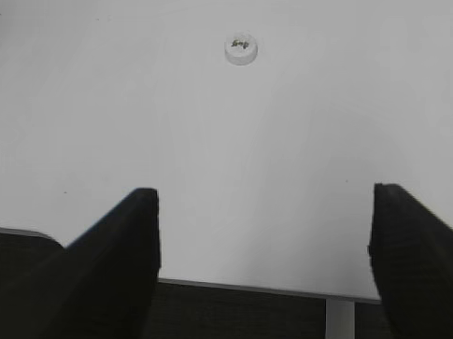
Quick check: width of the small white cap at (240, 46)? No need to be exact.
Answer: 3 cm
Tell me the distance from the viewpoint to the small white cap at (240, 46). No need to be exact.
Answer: 43 cm
